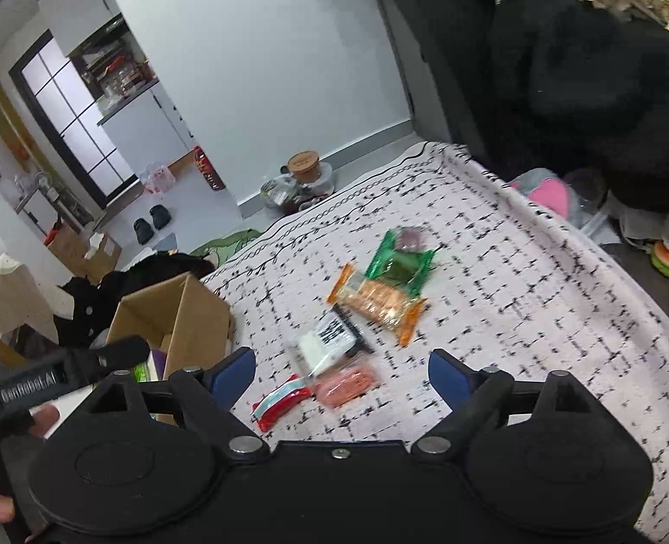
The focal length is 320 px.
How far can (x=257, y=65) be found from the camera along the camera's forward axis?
1.056 m

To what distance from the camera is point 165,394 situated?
0.259ft

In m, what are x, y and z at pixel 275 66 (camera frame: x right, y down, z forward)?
(-0.241, -0.819, 1.082)

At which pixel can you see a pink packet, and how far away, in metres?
(346, 385), 0.283 metres

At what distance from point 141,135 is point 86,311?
4.943ft

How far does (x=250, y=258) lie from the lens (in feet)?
1.545

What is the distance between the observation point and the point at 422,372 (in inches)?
10.98

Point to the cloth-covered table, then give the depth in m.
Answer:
[525, 293], 0.274 m

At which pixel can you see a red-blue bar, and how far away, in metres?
(279,399), 0.300 metres

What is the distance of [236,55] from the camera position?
1.000 m

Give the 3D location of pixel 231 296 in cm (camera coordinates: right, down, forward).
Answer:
(-14.6, 3.5, 43.9)

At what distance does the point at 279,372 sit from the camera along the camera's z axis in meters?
0.340

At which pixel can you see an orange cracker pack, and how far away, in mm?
[377,307], 313 mm

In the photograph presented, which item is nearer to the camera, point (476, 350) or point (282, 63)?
point (476, 350)

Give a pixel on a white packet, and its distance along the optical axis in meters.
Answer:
(326,342), 0.308 meters

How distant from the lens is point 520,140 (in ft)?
1.018

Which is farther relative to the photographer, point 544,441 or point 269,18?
point 269,18

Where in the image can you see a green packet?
[403, 263]

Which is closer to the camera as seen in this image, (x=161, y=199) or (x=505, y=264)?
(x=505, y=264)

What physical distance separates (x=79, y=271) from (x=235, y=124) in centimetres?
132.3

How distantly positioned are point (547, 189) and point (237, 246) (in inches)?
48.08

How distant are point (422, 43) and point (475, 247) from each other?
251mm

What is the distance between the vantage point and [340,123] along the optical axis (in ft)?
4.394
